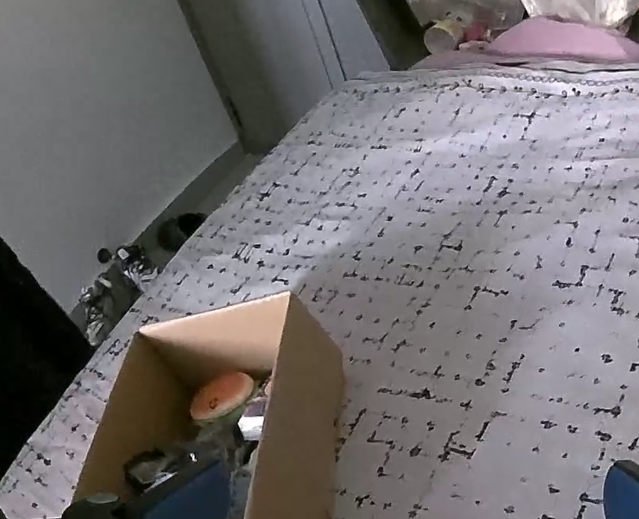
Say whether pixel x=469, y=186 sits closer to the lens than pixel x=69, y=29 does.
yes
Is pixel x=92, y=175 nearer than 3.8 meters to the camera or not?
yes
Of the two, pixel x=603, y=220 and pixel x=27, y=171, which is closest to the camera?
pixel x=603, y=220
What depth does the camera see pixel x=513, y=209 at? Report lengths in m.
0.539
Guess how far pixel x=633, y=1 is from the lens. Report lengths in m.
0.790
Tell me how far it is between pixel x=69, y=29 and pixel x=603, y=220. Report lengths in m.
1.498
